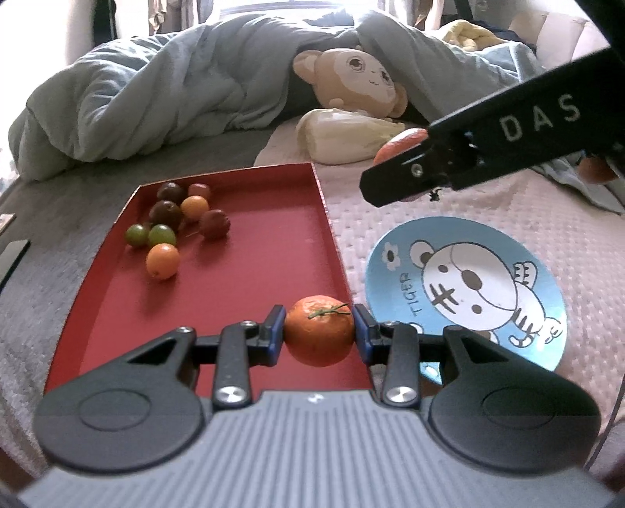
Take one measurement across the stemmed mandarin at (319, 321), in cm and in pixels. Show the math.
Real span ~ 3.5 cm
Edge pixels: (319, 295), (319, 367)
Span in the image = 367 - 295 = 72 px
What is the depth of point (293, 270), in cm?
26.1
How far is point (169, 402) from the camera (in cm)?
5.3
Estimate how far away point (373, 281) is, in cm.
23.5
